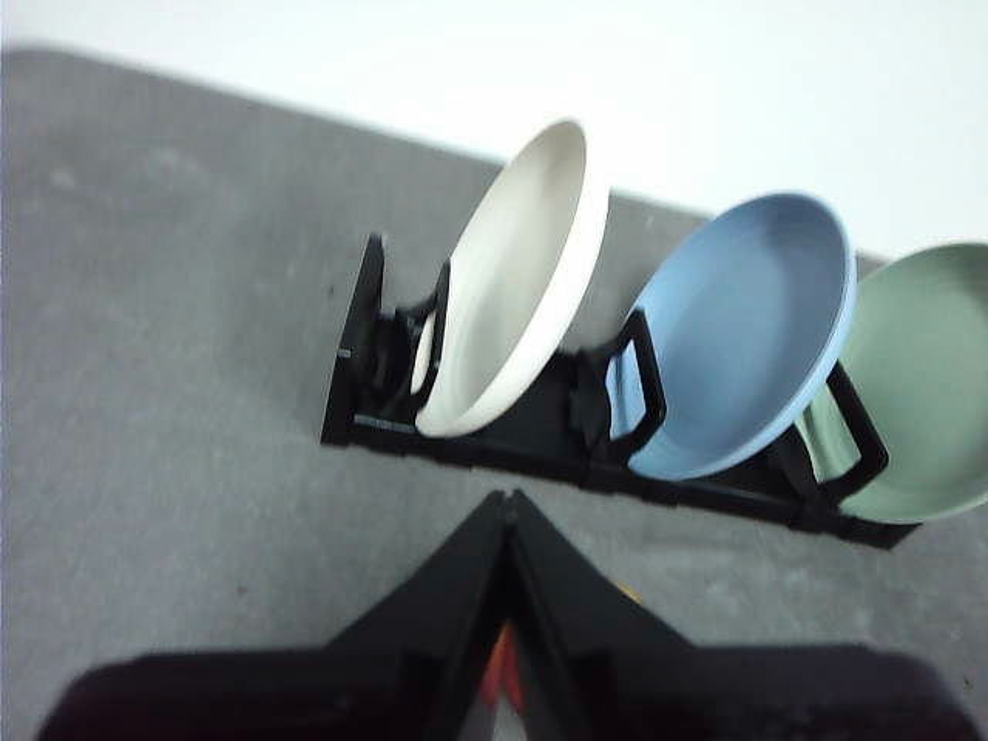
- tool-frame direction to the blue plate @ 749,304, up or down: down
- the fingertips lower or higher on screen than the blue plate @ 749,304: lower
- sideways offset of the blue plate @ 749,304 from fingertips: right 157 millimetres
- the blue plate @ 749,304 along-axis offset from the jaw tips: 336 millimetres
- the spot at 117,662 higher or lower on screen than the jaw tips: lower
